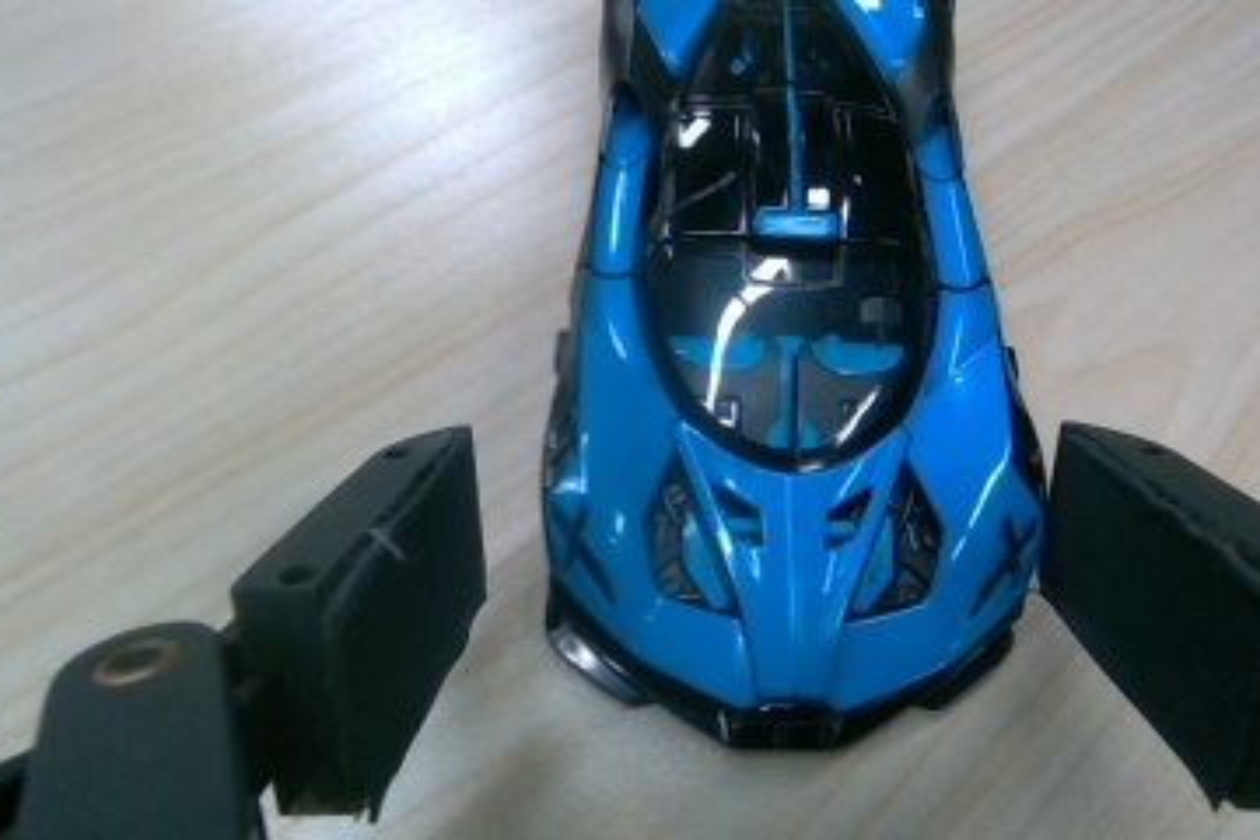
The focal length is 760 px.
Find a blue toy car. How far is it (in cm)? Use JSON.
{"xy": [796, 481], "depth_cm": 10.2}
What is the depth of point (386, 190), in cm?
15.5
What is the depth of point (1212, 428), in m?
0.135
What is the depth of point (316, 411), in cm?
13.1
